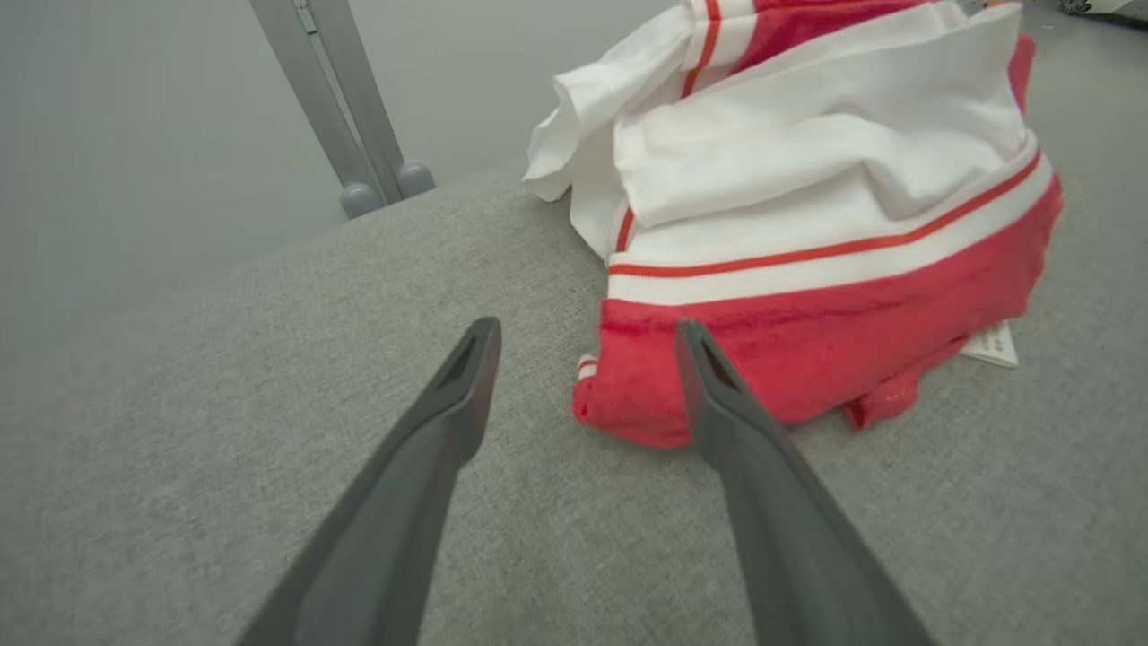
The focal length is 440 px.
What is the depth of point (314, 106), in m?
0.444
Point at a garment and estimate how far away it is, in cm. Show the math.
Position in the image: (835, 189)
Edge pixels: (766, 43), (837, 405)
Size in the image = sqrt((837 - 766)^2 + (405 - 43)^2) = 369 px
True size: about 11.7 cm
Distance from the camera = focal length * true size / size in the image = 440 * 11.7 / 369 = 14.0 cm
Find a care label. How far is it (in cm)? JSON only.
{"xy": [990, 346], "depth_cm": 15.5}
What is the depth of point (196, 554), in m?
0.123
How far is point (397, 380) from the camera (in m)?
0.161
